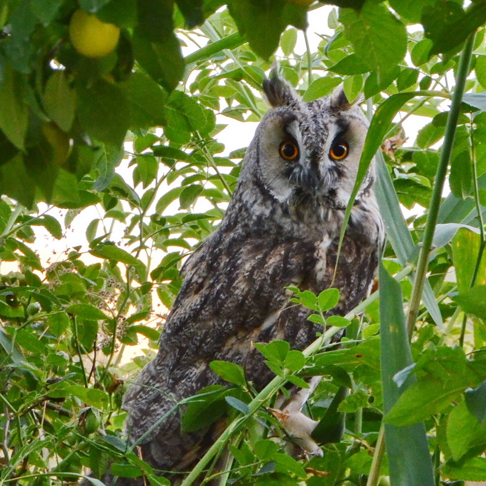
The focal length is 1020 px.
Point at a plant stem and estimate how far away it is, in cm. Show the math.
Location: (439, 181)
Edge pixels: (408, 332), (473, 33)
Span in the image = √((473 - 408)² + (332 - 33)²) = 306 px
True span ≈ 22.4 cm
Distance = focal length × true span / span in the image = 1020 × 22.4 / 306 = 74.7 cm
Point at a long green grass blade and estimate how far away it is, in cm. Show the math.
Location: (400, 233)
Edge pixels: (375, 157), (438, 326)
Span in the image = √((438 - 375)² + (326 - 157)²) = 180 px
True span ≈ 15.4 cm
Distance = focal length × true span / span in the image = 1020 × 15.4 / 180 = 87.3 cm
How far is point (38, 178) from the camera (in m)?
0.56
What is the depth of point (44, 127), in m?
0.55
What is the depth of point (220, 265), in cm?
124.2
